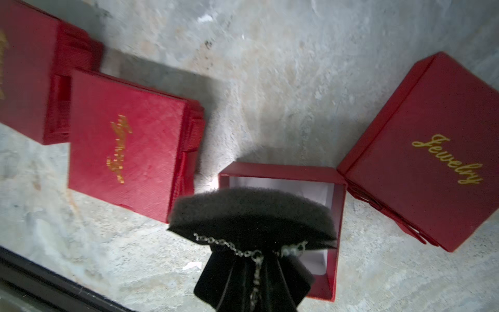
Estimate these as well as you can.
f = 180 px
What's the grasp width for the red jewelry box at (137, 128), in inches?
3.5 in

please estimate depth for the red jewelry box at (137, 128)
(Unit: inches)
4.6 in

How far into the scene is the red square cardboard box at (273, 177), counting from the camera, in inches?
4.7 in

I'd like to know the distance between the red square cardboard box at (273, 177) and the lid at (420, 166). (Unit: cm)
9.2 cm

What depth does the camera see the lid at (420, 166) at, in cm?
11.0 cm

